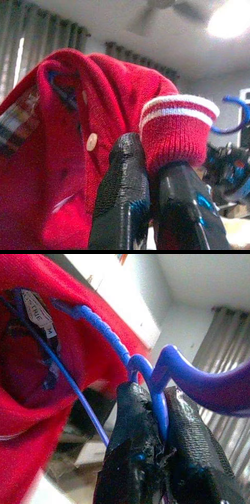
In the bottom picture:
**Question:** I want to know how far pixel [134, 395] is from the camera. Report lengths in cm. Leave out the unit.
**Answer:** 7.6

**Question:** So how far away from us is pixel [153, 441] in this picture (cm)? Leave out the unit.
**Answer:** 6.1

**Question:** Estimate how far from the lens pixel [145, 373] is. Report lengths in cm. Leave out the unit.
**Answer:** 7.8

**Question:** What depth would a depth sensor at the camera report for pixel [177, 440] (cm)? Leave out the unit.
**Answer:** 6.1

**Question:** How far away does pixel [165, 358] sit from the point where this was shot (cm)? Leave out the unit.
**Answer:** 6.4

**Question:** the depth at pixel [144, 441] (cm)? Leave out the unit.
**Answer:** 6.0

